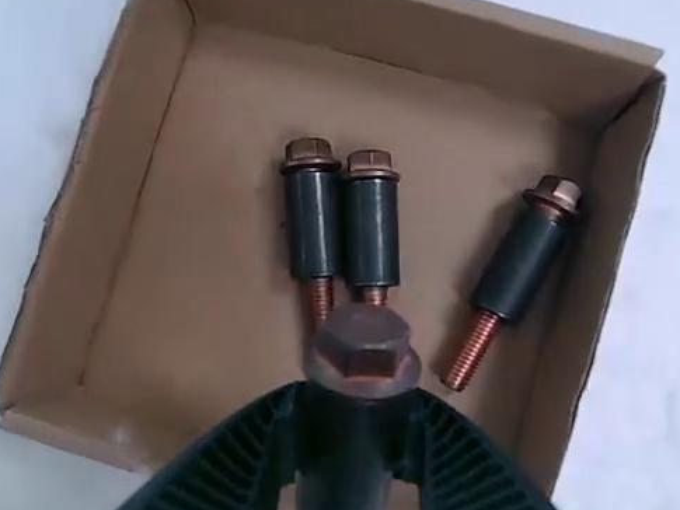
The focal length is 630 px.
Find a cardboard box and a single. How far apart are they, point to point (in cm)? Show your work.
Cardboard box: pixel (446, 35), depth ≈ 19.7 cm
Single: pixel (523, 264), depth ≈ 20.0 cm
Offset across the image ≈ 7.5 cm
Depth offset = 20.0 - 19.7 = 0.3 cm
Distance = sqrt(offset across the image^2 + depth offset^2) = sqrt(7.5^2 + 0.3^2) = 7.5 cm
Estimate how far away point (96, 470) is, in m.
0.22
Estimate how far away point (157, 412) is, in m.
0.22
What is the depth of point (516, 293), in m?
0.20
